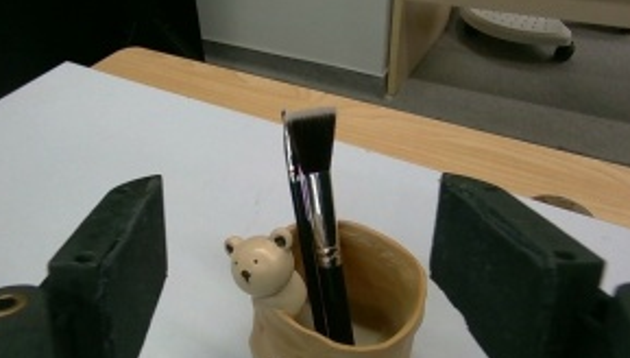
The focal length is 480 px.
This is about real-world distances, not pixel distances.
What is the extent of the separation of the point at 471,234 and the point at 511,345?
0.067 feet

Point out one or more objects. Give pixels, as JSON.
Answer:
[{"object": "little tan cup", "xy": [343, 345]}]

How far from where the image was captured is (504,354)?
84 mm

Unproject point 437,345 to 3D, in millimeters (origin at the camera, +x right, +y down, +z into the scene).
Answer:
(67, 93, 273)

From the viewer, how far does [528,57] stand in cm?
176.5

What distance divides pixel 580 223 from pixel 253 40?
149.1 cm

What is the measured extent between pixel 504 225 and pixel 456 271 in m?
0.018

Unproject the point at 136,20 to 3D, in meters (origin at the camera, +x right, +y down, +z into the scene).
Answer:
(-0.571, -0.506, 1.454)

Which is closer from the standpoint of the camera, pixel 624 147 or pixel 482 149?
pixel 482 149

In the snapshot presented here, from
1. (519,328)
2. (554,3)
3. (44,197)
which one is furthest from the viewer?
(554,3)

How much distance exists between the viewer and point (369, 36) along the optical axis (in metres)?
1.496

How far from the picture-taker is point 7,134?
441 millimetres

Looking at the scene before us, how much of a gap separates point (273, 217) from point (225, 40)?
1511mm

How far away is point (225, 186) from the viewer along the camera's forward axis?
0.377 metres

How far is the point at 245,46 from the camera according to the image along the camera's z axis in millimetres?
1706

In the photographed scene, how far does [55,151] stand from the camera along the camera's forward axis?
41.8 centimetres

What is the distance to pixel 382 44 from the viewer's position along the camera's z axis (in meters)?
1.503

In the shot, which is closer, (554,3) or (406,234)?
(406,234)
